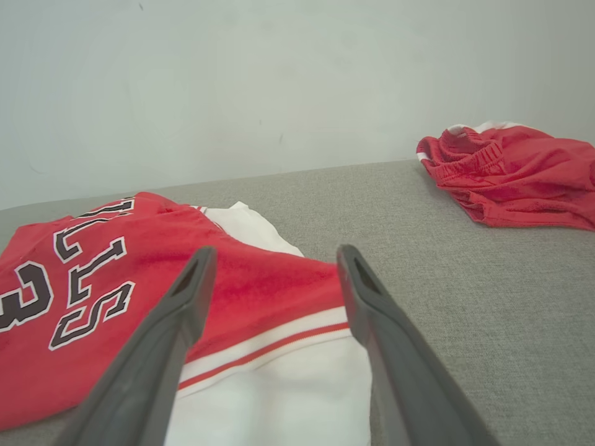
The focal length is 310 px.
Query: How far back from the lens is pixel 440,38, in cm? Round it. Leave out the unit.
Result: 46
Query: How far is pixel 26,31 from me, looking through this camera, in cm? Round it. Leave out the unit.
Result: 50
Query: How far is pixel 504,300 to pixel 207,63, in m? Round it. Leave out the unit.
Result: 0.53
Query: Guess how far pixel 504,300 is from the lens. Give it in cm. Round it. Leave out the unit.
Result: 19
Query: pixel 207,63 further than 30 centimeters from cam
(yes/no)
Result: yes
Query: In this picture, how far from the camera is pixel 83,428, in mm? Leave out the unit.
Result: 49
